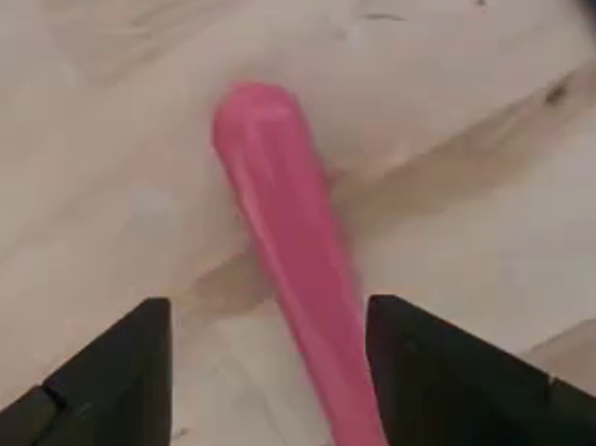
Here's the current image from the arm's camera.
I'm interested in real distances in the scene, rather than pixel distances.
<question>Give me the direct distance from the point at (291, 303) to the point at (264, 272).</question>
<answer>0.010 metres</answer>
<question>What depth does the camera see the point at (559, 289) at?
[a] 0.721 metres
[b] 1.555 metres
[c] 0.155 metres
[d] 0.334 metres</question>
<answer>c</answer>
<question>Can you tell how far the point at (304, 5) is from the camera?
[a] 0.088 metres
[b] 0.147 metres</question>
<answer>b</answer>
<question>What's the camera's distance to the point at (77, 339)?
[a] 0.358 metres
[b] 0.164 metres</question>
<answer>b</answer>
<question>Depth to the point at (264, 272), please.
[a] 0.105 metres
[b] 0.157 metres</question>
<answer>b</answer>
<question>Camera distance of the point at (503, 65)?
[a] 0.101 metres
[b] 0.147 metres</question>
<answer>b</answer>
